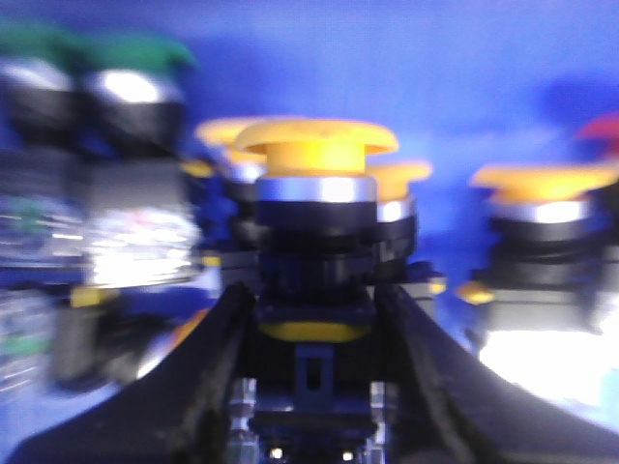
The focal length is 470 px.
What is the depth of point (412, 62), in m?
0.191
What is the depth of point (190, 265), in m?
0.169
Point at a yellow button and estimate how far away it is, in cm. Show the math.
Position in the image: (518, 184)
Edge pixels: (544, 166), (544, 201)
Size in pixels = 201 - 166 = 35 px
Real size ≈ 1.2 cm
Depth = focal length · real size / size in pixels = 470 · 1.2 / 35 = 16.1 cm
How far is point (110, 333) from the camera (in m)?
0.172
